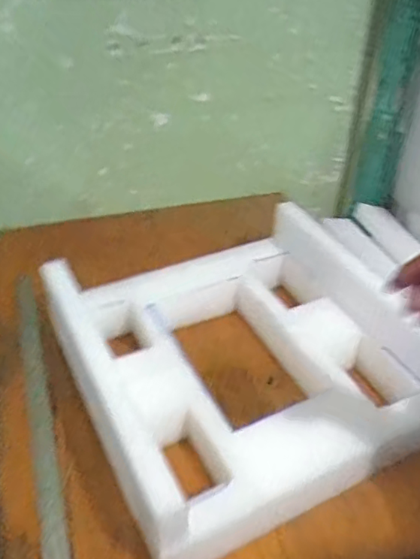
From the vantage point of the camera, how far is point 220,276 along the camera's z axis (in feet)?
2.888

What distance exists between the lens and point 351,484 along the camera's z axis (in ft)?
2.174

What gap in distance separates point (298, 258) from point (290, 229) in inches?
1.92

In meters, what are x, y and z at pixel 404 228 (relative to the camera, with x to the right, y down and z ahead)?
(0.401, -0.106, 1.135)

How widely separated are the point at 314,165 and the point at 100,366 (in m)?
0.742

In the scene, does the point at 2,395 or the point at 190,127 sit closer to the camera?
the point at 2,395

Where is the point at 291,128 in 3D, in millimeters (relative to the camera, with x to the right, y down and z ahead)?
(166, -309, 1135)

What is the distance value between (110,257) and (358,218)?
51.5 cm

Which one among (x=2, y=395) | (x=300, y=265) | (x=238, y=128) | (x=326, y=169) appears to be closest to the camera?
(x=2, y=395)

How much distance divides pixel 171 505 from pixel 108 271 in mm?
496

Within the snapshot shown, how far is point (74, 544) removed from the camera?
2.074 feet

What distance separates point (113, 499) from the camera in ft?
2.215

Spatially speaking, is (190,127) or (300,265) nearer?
(300,265)

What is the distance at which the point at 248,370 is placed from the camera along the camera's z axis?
0.884 metres

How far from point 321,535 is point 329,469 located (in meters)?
0.074

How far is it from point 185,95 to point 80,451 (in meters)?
0.619

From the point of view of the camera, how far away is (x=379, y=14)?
3.176ft

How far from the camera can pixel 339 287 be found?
2.841ft

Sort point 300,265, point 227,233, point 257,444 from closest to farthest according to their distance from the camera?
point 257,444 → point 300,265 → point 227,233

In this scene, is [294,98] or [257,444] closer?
[257,444]

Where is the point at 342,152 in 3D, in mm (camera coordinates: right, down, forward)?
(290, -279, 1210)

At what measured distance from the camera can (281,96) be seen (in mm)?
1049

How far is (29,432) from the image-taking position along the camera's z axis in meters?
0.757
